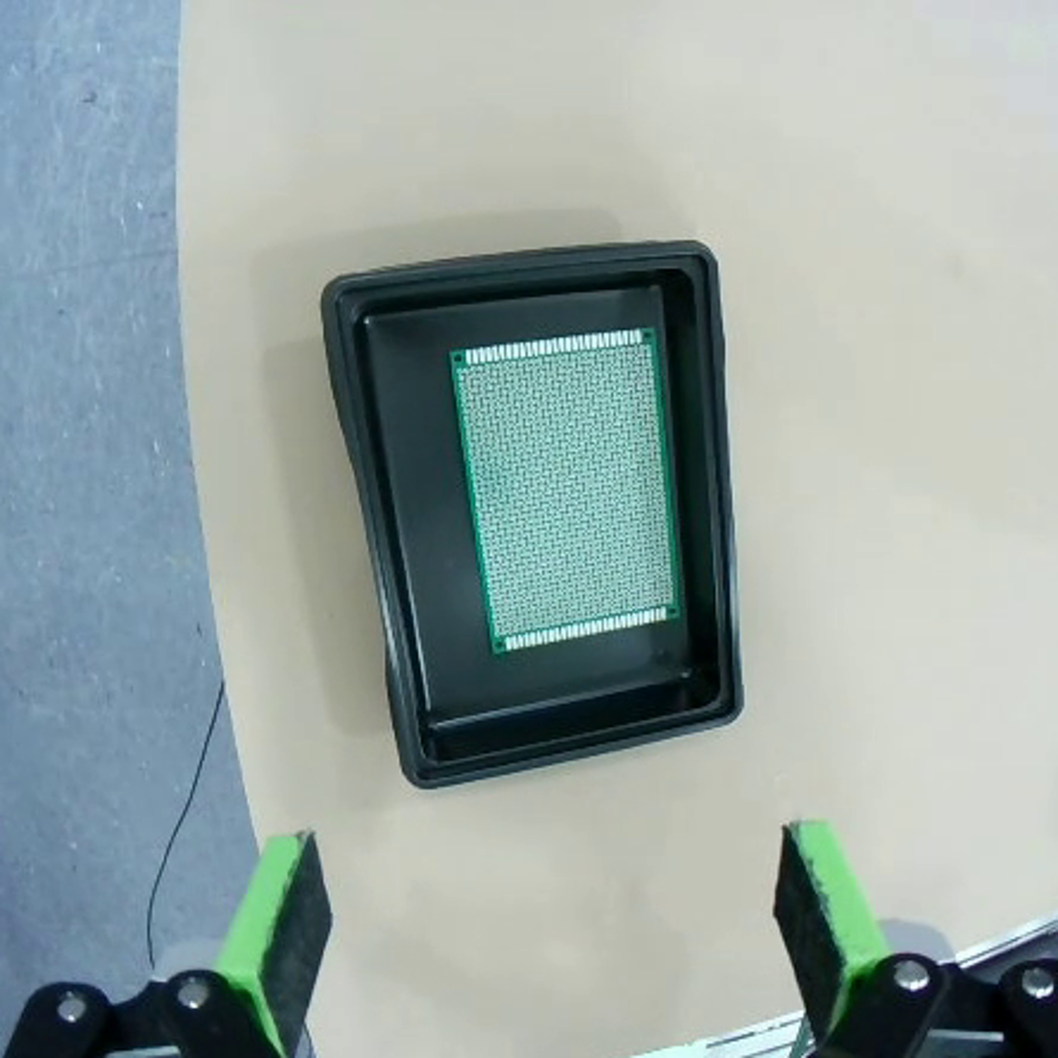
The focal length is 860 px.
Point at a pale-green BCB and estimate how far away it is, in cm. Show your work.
Position in the image: (569, 493)
Edges: (551, 337), (590, 634)
Size in the image = sqrt((590 - 551)^2 + (634 - 337)^2) = 300 px
True size: about 11.9 cm
Distance = focal length * true size / size in the image = 860 * 11.9 / 300 = 34.1 cm
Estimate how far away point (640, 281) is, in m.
0.305
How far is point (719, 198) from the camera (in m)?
0.315
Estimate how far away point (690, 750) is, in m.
0.379
